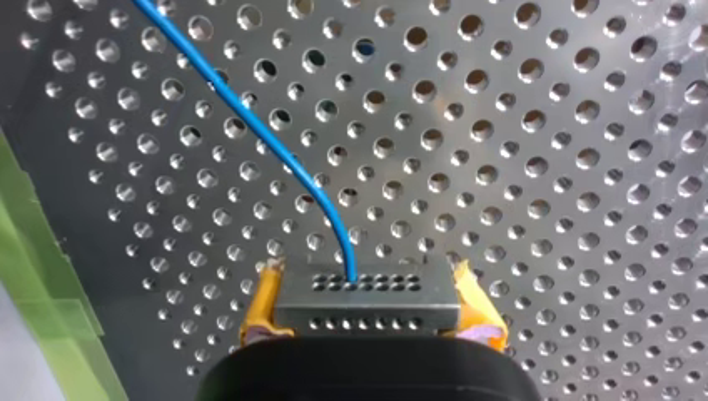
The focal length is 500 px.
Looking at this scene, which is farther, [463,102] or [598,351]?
[598,351]

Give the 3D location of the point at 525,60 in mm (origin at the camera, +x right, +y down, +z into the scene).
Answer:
(65, -59, 193)

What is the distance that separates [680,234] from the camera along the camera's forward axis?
0.220 meters

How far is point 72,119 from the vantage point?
0.709ft

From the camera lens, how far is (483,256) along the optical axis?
0.232m

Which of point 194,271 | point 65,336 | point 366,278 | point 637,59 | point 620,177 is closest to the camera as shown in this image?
point 366,278

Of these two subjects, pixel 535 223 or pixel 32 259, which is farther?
pixel 32 259

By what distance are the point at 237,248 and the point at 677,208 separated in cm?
19.6

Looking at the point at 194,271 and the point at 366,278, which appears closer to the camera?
the point at 366,278

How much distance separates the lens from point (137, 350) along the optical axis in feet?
0.914

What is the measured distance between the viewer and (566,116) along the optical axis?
0.651ft

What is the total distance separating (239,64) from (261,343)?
14.3 centimetres

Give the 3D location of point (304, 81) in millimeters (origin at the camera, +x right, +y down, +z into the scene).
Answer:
(-20, -53, 200)

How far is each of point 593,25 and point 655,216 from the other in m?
0.088

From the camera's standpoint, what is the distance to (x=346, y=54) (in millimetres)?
194

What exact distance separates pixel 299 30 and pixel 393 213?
8.6cm

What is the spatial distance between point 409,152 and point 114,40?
0.412 feet

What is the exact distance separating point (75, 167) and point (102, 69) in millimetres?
50

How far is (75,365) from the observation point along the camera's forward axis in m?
0.288

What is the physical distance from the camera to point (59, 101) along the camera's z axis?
0.697 ft

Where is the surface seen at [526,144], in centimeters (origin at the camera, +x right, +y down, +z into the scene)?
(6.9, -2.9, 20.5)

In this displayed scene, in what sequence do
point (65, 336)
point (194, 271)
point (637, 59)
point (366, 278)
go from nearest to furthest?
point (366, 278) < point (637, 59) < point (194, 271) < point (65, 336)

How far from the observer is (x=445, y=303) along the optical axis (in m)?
0.109
